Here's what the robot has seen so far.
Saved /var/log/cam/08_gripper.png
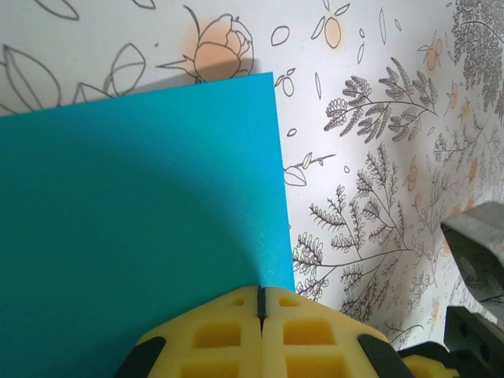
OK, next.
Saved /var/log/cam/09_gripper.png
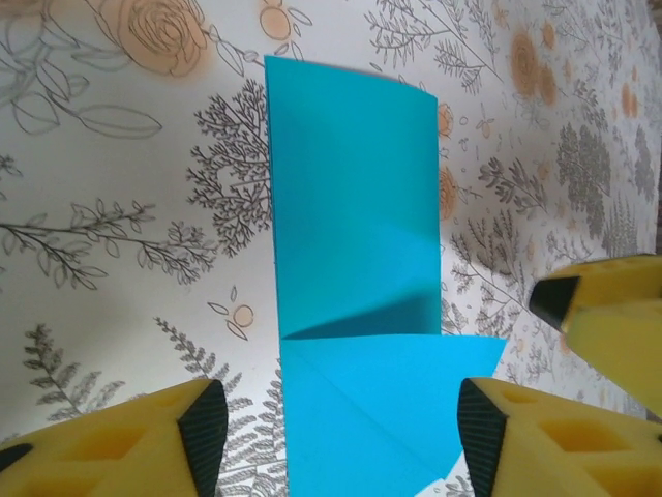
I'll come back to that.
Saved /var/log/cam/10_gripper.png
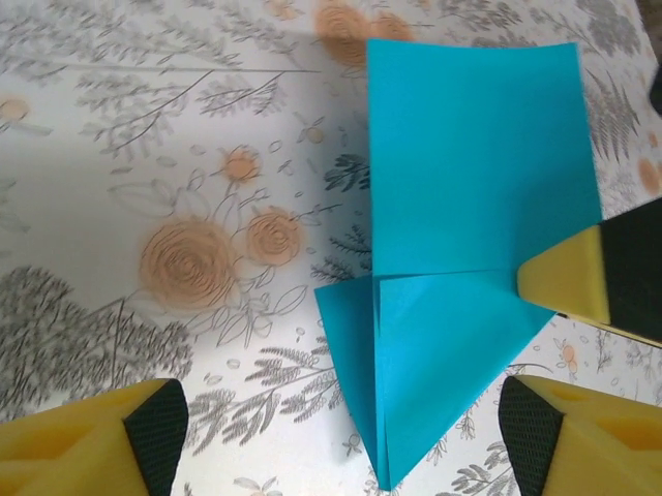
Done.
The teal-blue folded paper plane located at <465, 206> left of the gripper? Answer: Nope
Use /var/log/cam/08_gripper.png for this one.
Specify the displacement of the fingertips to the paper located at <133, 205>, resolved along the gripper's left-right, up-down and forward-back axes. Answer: Left: 2.7 centimeters, up: 4.1 centimeters and back: 1.4 centimeters
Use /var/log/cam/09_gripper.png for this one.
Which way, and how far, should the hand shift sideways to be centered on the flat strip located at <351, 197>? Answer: Right: 0.5 centimeters
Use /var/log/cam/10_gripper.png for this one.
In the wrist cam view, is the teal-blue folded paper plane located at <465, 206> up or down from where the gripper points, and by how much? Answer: Up: 1.1 centimeters
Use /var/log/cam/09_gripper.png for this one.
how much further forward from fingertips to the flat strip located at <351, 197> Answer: 9.0 centimeters
